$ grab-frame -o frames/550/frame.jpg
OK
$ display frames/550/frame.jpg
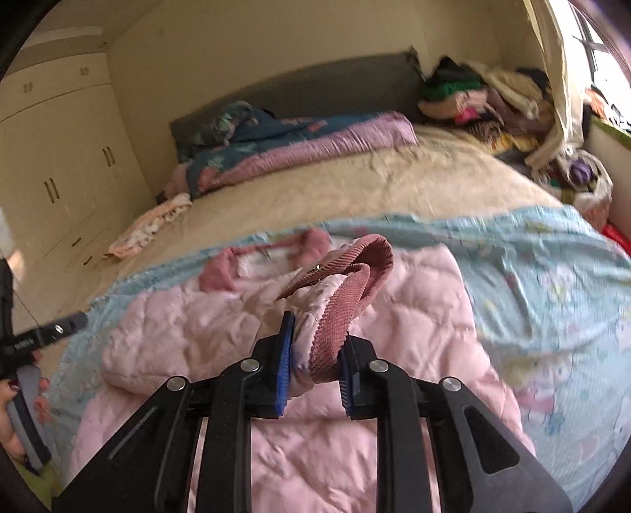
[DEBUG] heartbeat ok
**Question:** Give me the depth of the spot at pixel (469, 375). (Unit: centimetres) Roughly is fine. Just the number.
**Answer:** 16

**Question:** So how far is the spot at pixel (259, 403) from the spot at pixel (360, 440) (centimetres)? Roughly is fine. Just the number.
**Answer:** 15

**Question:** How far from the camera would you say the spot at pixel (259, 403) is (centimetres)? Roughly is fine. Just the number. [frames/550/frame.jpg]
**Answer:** 6

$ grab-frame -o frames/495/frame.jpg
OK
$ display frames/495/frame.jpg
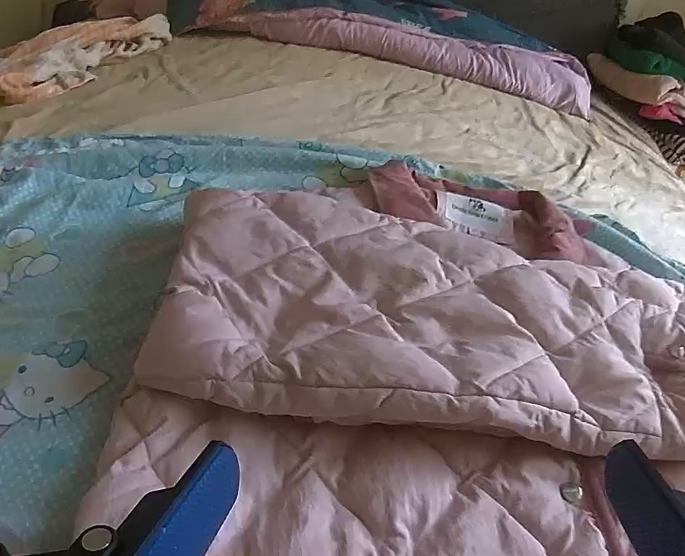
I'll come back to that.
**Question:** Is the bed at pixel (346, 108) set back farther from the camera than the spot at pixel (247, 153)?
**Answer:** Yes.

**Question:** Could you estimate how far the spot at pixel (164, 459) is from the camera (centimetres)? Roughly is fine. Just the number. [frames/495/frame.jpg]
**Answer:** 20

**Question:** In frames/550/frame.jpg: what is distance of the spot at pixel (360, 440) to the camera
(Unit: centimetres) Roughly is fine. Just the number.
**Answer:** 15

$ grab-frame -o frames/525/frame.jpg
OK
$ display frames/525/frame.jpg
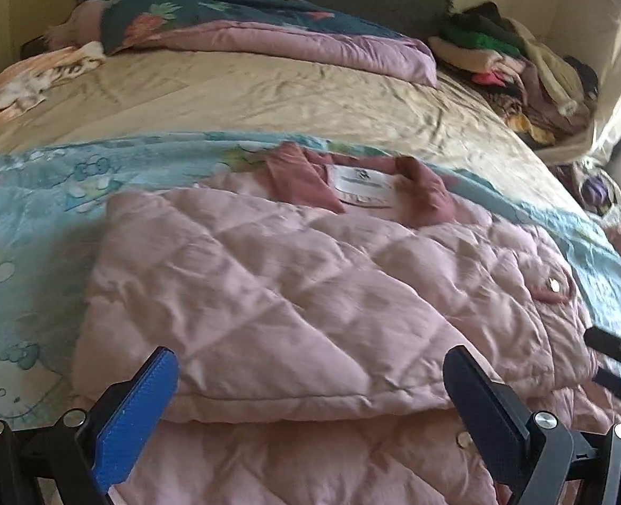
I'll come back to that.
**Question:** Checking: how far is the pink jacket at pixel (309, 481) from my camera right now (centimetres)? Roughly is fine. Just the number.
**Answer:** 15

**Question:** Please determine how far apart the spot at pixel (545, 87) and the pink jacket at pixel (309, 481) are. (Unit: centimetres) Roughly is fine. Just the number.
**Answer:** 184

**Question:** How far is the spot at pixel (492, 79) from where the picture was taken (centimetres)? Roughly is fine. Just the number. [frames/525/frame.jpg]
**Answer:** 123

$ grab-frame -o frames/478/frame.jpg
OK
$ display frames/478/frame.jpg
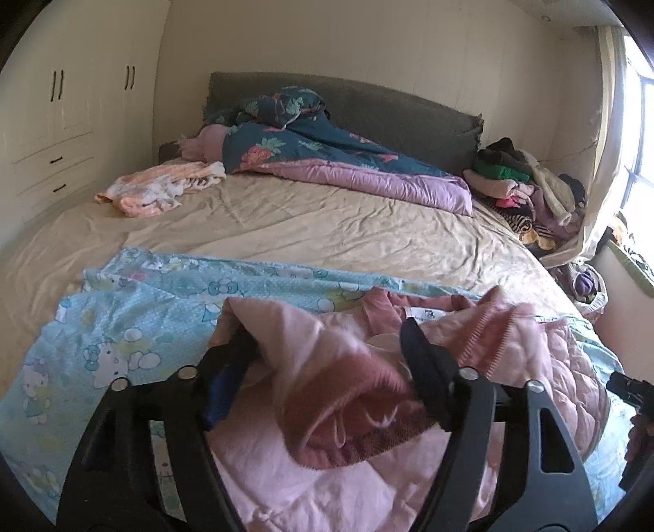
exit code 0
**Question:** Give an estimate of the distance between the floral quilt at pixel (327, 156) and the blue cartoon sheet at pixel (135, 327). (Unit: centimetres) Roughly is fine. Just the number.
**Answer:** 96

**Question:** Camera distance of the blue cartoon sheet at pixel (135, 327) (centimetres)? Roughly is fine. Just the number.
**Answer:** 28

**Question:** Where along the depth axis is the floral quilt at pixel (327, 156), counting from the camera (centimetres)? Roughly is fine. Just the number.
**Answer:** 102

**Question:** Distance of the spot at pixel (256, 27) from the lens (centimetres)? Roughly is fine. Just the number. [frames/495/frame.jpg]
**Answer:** 100

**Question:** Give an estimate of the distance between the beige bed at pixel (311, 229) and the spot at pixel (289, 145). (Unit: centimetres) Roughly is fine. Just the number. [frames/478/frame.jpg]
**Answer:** 57

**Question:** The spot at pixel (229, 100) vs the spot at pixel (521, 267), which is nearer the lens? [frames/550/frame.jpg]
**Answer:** spot at pixel (521, 267)

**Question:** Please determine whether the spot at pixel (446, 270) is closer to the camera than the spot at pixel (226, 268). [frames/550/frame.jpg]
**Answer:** Yes.

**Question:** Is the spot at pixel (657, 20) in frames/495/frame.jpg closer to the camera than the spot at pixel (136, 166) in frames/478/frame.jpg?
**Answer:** Yes.

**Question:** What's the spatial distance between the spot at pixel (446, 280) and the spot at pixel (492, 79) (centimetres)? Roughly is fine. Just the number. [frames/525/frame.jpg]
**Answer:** 152

